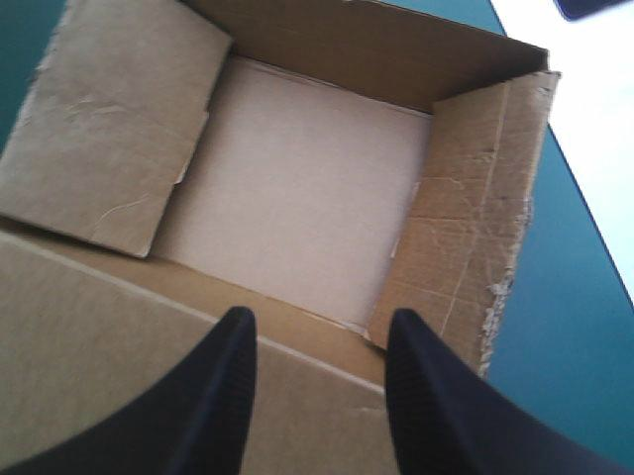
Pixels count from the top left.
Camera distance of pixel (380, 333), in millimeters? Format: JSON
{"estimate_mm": 338}
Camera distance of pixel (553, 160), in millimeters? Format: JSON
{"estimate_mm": 373}
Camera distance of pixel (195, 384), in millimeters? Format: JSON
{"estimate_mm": 83}
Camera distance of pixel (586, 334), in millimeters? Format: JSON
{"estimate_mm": 350}
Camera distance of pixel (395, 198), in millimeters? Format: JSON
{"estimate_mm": 374}
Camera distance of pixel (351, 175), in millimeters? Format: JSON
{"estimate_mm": 381}
